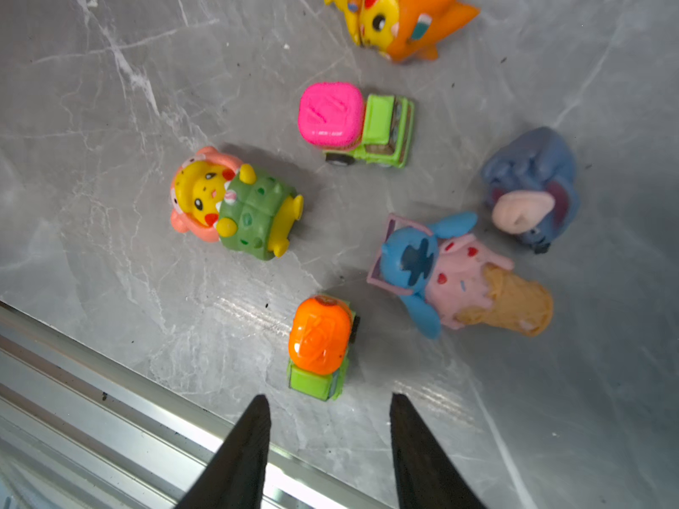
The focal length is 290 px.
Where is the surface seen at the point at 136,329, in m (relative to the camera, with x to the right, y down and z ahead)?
(-0.127, 0.043, 0.175)

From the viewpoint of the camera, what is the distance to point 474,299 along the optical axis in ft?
0.37

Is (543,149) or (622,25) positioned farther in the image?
(622,25)

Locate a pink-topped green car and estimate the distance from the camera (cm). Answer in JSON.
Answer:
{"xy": [354, 126], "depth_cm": 12.2}

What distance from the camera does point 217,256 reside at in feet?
0.54

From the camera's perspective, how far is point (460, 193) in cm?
14.7

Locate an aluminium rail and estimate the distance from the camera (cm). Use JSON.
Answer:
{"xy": [63, 352], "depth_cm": 18.4}

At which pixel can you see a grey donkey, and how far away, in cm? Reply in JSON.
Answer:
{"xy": [531, 190], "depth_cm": 11.9}

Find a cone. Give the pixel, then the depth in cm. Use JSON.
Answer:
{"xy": [452, 274], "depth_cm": 11.5}

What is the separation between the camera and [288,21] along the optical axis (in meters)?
0.16

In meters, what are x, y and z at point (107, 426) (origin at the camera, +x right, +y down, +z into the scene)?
(-0.150, 0.103, 0.180)

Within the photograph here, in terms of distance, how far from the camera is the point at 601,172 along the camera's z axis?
0.452ft

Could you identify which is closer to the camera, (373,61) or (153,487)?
(373,61)

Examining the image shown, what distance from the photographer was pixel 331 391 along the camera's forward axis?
0.13 meters

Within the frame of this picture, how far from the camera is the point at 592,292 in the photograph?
0.456 feet

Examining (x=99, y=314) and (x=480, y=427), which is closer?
(x=480, y=427)

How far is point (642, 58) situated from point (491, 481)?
0.20 m

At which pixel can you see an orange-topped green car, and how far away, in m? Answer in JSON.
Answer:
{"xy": [320, 348], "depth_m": 0.123}

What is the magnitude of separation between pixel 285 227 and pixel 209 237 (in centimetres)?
3.7

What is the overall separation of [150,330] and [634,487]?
26.2cm

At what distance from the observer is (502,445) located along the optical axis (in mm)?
146

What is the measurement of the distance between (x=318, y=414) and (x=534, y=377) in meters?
0.11
